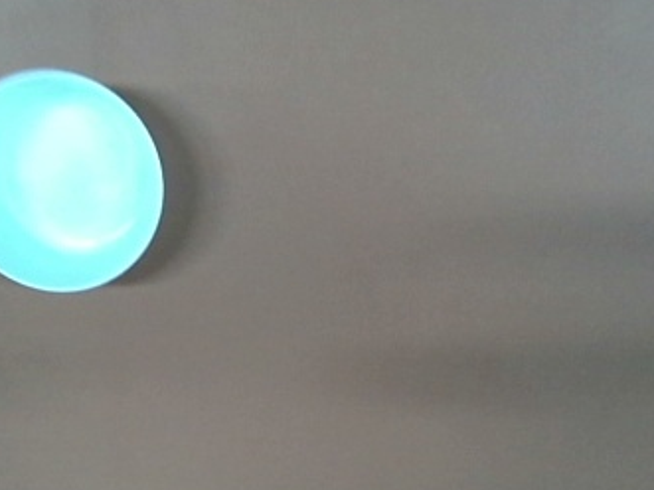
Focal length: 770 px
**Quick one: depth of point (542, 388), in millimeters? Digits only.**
485

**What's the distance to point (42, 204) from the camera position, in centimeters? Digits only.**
43.7

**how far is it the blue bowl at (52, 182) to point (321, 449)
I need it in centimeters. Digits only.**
23.5

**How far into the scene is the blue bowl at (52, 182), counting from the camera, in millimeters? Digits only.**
435

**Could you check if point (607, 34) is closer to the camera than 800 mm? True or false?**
true

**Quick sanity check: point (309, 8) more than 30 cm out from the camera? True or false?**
true

